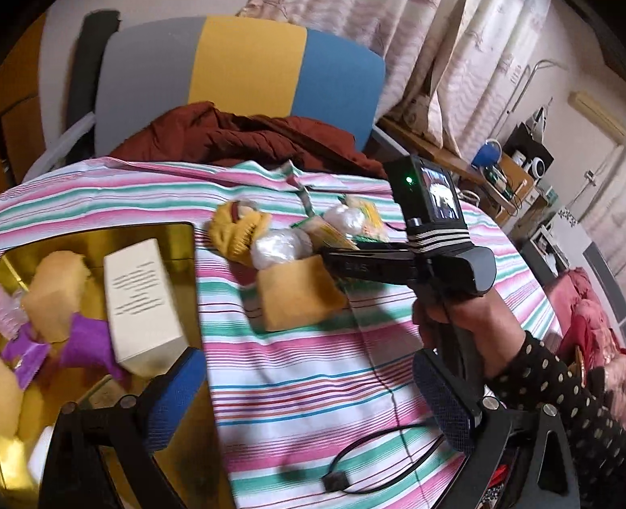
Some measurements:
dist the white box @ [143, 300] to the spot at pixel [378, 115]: 129 centimeters
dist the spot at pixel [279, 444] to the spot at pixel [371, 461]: 8 centimeters
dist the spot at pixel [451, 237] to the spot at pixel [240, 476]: 24 centimeters
